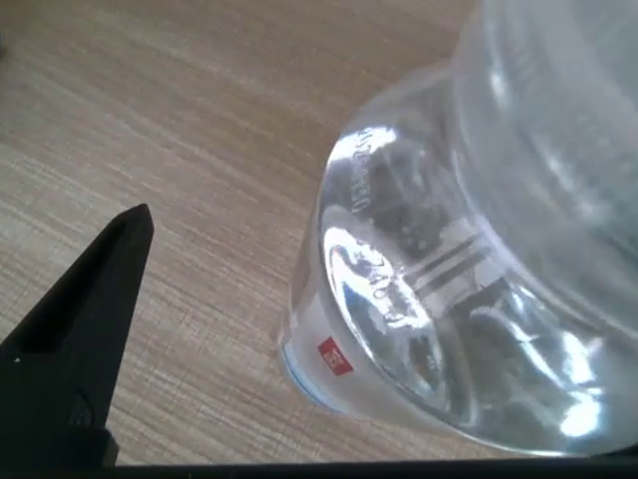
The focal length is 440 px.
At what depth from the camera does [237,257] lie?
0.21 meters

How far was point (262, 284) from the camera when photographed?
213 mm

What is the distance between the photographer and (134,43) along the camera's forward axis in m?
0.24

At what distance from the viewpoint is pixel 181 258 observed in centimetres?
21.0

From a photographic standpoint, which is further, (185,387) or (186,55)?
(186,55)

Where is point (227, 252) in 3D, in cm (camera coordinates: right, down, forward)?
(-4.5, 0.6, 21.5)

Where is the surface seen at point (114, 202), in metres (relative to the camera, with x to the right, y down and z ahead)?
(-0.102, -0.018, 0.211)

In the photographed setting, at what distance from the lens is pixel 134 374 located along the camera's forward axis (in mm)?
192

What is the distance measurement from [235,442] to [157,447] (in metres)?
0.03

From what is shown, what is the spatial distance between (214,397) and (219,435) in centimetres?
1.6

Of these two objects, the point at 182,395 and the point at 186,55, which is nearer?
the point at 182,395

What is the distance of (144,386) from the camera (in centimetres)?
19.1

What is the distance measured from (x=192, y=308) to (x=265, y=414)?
2.35 inches

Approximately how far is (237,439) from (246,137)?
0.15 meters

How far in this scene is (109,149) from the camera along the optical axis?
0.720ft

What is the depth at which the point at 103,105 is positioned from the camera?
0.741ft

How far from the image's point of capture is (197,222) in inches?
8.53

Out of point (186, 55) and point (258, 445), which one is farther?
point (186, 55)

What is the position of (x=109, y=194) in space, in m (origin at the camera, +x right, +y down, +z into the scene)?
(-0.106, -0.023, 0.212)

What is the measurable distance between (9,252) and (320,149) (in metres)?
0.16
